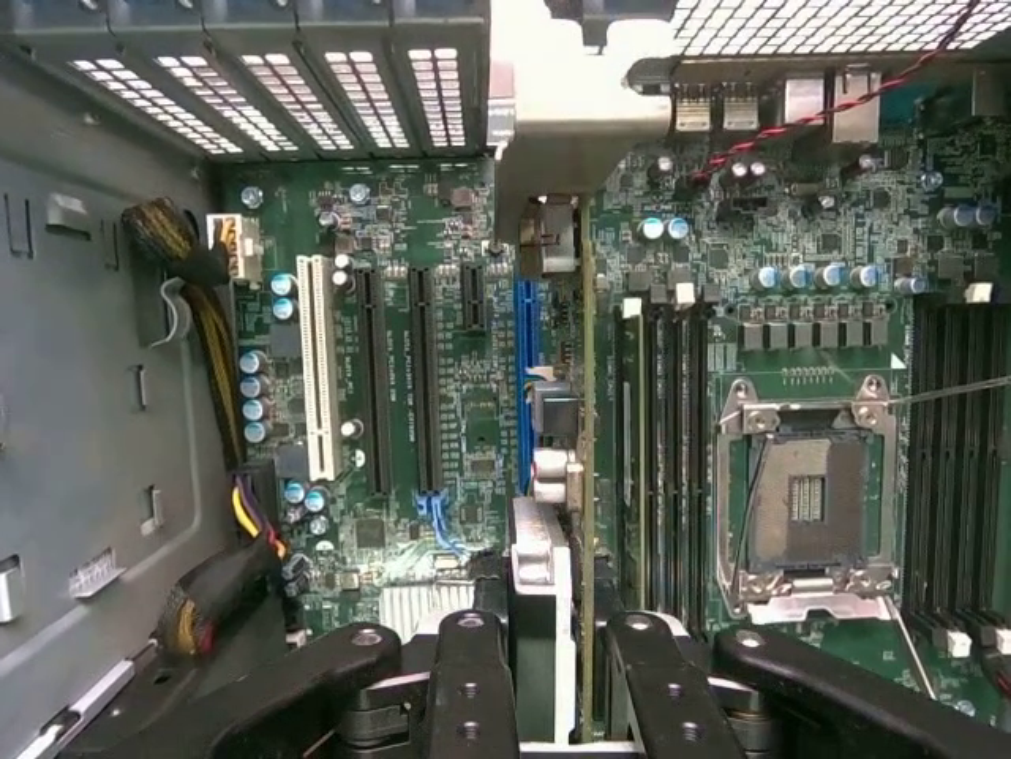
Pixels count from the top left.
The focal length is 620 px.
[INFO] true width of the open CPU socket @ 806,498: 77mm
[INFO] the open CPU socket @ 806,498 range from camera: 259mm
